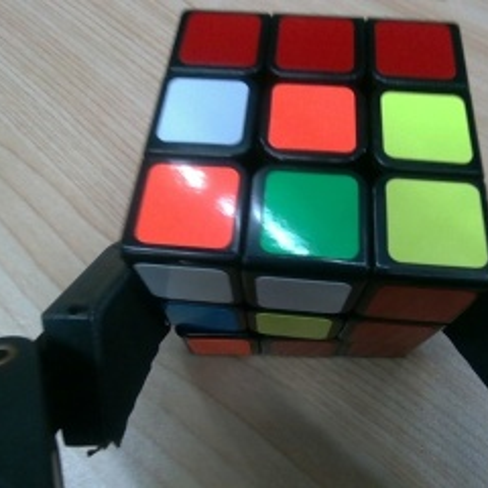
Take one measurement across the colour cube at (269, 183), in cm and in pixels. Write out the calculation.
Physical size ≈ 4.9 cm
Edge pixels: (137, 183), (482, 183)
Size in pixels = 482 - 137 = 345 px
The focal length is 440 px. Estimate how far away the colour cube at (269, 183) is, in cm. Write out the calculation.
Distance = focal length × physical size / size in pixels = 440 × 4.9 / 345 = 6.2 cm
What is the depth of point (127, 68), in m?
0.16
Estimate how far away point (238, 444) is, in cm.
10.4
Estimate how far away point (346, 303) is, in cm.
6.7
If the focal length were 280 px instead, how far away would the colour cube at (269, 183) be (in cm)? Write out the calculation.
Distance = focal length × physical size / size in pixels = 280 × 4.9 / 345 = 4.0 cm
